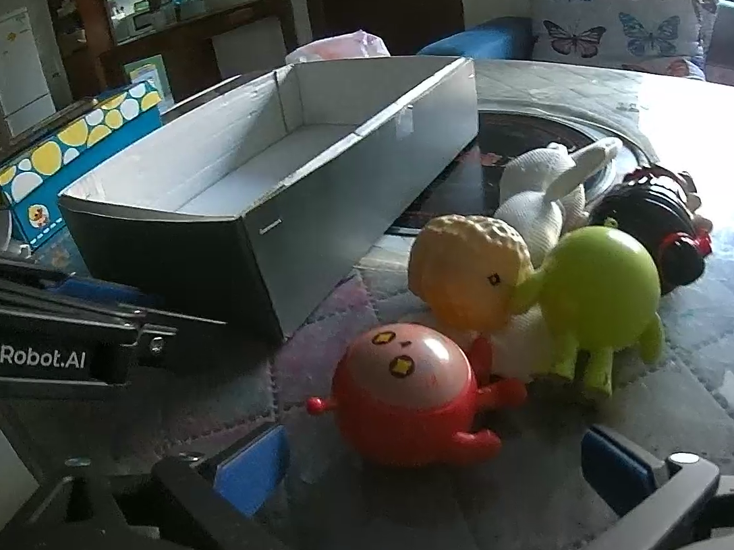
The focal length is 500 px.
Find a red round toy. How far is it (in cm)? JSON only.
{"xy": [406, 399], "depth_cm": 14.7}
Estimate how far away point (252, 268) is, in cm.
20.3
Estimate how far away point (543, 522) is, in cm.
15.4
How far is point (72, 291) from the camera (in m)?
0.147
